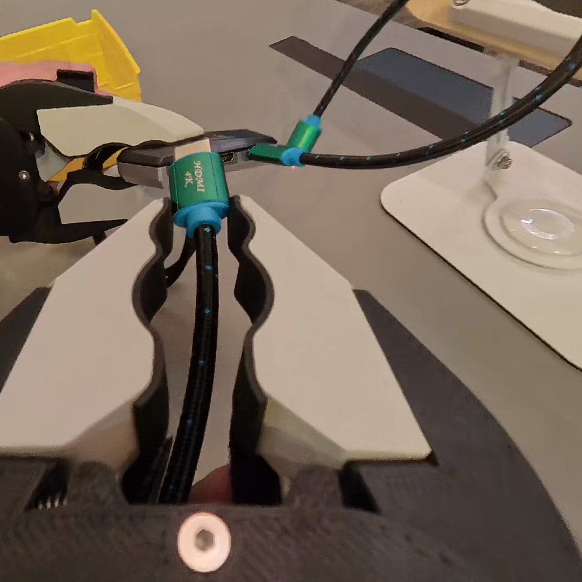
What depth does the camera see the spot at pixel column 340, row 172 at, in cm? ~45.9 centimetres.
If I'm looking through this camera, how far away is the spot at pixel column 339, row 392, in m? ~0.078 metres.
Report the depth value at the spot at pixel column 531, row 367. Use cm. ~33.8 centimetres.
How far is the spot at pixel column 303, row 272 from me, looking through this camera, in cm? ~10.2 centimetres.
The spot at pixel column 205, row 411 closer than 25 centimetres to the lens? Yep.
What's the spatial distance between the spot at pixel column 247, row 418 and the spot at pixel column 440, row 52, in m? ~0.666 metres.
